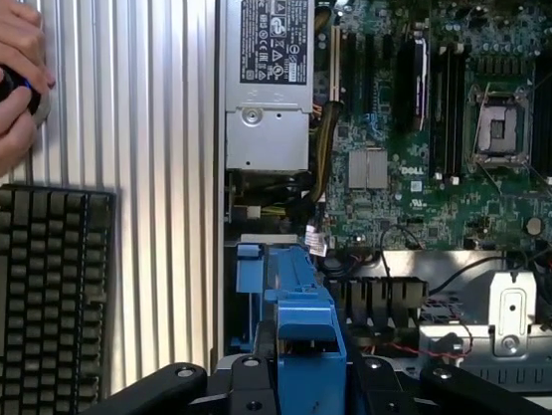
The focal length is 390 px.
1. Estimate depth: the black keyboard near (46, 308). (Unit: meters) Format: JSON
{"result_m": 0.426}
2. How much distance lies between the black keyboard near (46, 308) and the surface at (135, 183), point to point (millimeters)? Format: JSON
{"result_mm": 169}
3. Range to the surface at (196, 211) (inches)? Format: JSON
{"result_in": 18.6}
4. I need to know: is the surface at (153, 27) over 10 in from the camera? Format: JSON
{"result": true}
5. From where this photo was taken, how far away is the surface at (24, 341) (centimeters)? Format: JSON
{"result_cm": 43.2}
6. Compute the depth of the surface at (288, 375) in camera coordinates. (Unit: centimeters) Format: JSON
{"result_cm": 11.2}
